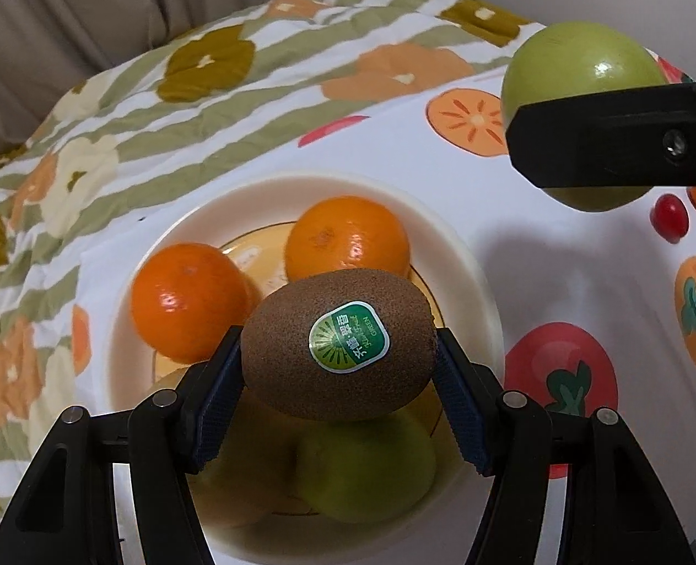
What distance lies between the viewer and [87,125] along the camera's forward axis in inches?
23.20

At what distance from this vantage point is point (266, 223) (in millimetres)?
196

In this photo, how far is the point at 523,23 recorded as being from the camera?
1.729 feet

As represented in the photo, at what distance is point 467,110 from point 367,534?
28.3 centimetres

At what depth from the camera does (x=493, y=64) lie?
519 mm

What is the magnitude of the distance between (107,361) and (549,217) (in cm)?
27.5

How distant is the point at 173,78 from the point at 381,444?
0.85 metres

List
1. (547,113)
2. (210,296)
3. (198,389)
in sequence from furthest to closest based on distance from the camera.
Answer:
(210,296)
(198,389)
(547,113)

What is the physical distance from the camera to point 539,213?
0.622 feet

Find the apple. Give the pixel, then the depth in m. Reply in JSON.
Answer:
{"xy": [587, 74], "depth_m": 0.050}

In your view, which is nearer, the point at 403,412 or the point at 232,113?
the point at 403,412

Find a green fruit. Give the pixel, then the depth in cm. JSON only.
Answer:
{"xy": [366, 476], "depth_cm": 10.0}

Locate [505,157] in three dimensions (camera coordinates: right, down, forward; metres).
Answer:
(0.112, -0.086, 0.210)

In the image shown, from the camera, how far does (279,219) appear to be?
19.6cm

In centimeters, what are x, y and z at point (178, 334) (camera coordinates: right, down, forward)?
(-7.4, 2.4, 13.5)

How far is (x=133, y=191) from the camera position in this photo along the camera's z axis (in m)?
0.51

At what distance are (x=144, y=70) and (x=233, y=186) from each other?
0.83 metres

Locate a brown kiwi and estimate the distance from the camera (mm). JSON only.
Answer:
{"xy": [339, 349], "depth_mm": 88}

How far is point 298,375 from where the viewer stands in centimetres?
8.9

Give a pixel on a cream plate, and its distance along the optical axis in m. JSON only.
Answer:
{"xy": [465, 261], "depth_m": 0.147}

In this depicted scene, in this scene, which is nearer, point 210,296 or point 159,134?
point 210,296
